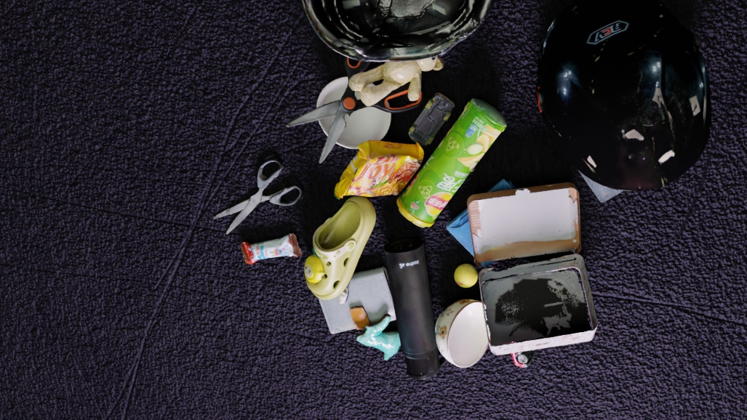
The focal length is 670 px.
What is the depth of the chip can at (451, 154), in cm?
106.6
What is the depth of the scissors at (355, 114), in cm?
102.5
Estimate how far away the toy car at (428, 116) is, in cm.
107.0
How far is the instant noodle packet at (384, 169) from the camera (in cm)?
105.0
